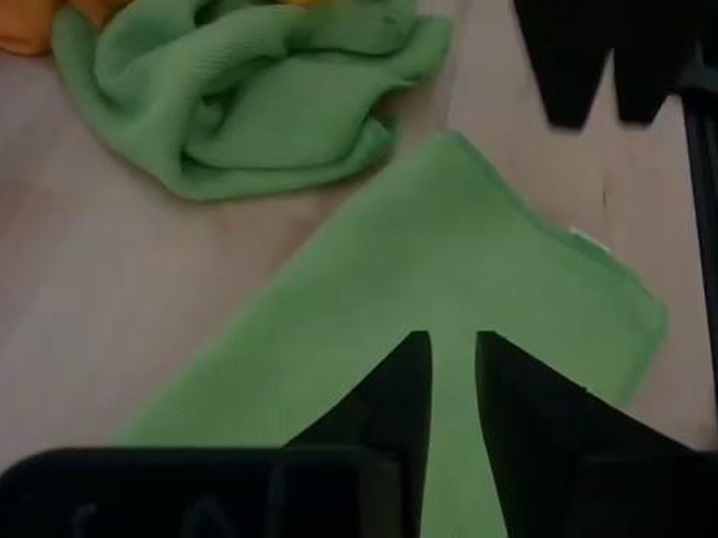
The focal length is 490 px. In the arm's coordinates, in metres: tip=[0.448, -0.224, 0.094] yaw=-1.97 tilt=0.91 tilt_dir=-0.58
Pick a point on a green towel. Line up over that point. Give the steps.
Green towel: at (226, 88)
Where the gripper would land: (387, 443)
Error right in the picture ≈ -0.084 m
Error up in the picture ≈ 0.143 m
Picture right, in the arm's axes = (cos(yaw), sin(yaw)) = (cos(-1.97), sin(-1.97)) = (-0.389, -0.921)
Picture up, in the arm's axes = (-sin(yaw), cos(yaw)) = (0.921, -0.389)
Move = error right · picture right + error up · picture up = -0.084 · (-0.389, -0.921) + 0.143 · (0.921, -0.389) = (0.164, 0.022) m
Target = tip + move = (0.448, -0.224) + (0.164, 0.022) = (0.612, -0.202) m
Length of the move = √(0.164² + 0.022²) = 0.165 m
Lined up before moving (within 0.02 m)? 0.165 ≥ 0.02, so no
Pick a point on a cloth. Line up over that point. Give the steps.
Cloth: at (8, 29)
Where the gripper would land: (387, 443)
Error right in the picture ≈ -0.188 m
Error up in the picture ≈ 0.173 m
Picture right, in the arm's axes = (cos(yaw), sin(yaw)) = (cos(-1.97), sin(-1.97)) = (-0.389, -0.921)
Picture up, in the arm's axes = (-sin(yaw), cos(yaw)) = (0.921, -0.389)
Move = error right · picture right + error up · picture up = -0.188 · (-0.389, -0.921) + 0.173 · (0.921, -0.389) = (0.232, 0.106) m
Target = tip + move = (0.448, -0.224) + (0.232, 0.106) = (0.680, -0.118) m
Length of the move = √(0.232² + 0.106²) = 0.255 m
Lined up before moving (within 0.02 m)? 0.255 ≥ 0.02, so no
